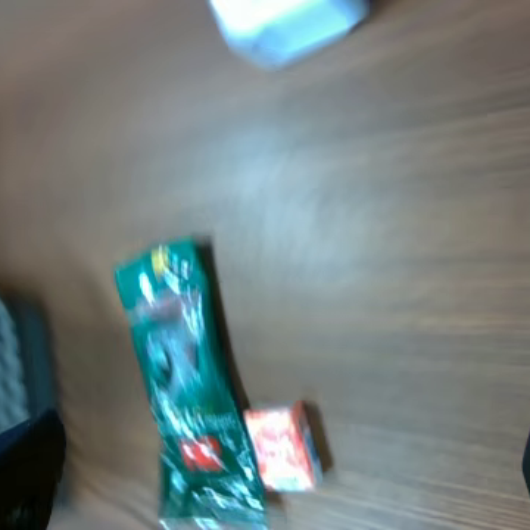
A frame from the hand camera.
### how far ahead of the gripper tips is the red packet @ x=277, y=426 along its axis
Use inches. A rough figure will do. Use a full sentence.
Moving straight along its axis, the tool tip reaches the level of the red packet @ x=277, y=426 after 10 inches.

